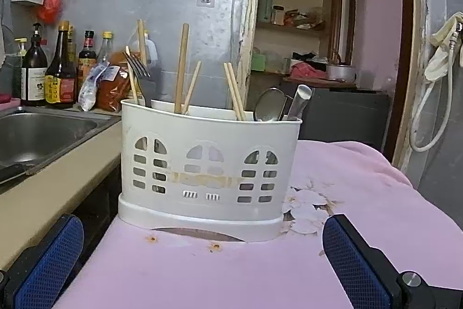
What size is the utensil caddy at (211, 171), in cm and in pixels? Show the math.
Physical size ≈ 17.5 cm
Edge pixels: (121, 160), (288, 181)
Apparent size = √((288 − 121)² + (181 − 160)²) = 168 px
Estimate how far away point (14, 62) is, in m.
0.753
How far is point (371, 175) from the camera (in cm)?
49.1
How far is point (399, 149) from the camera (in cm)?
96.7
